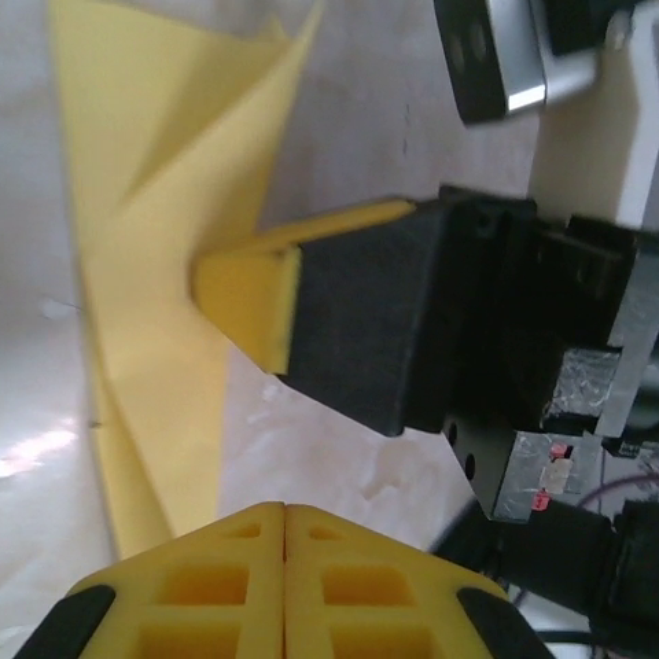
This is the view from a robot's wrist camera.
How far left or right should I steer the arm to line up with the paper seen at (175, 110)?
3.0cm to the left
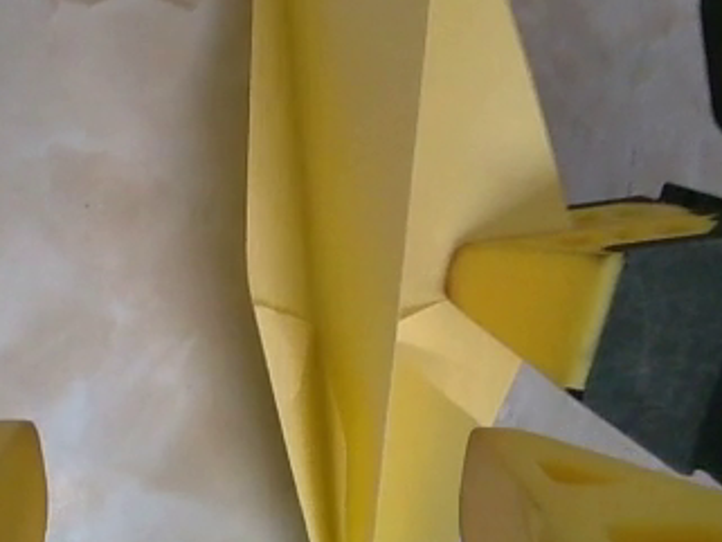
How far left or right should I steer the arm to line up with the paper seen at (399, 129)?
2.8cm to the right
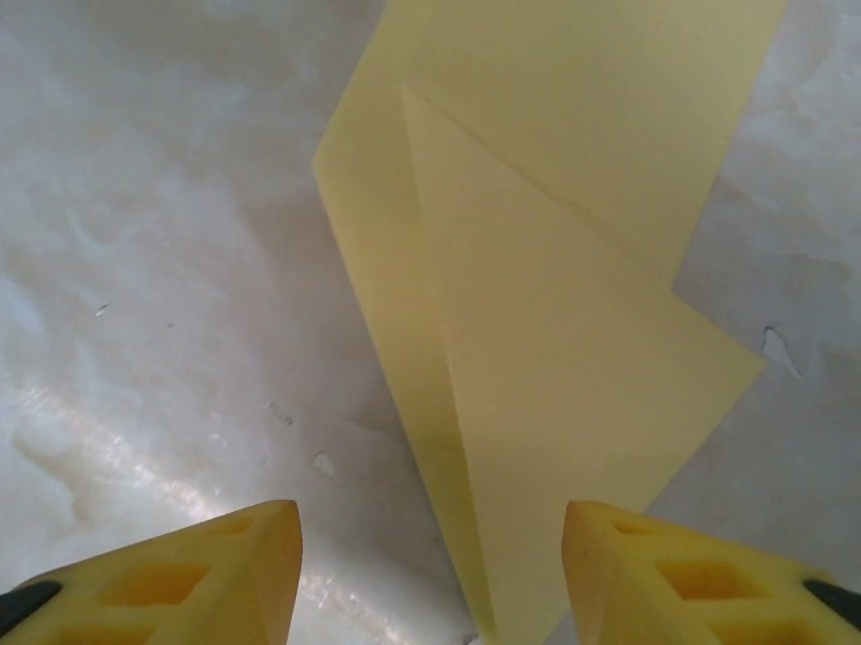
How far left or right should I steer the arm to line up with the paper seen at (593, 382)?
4.2cm to the right
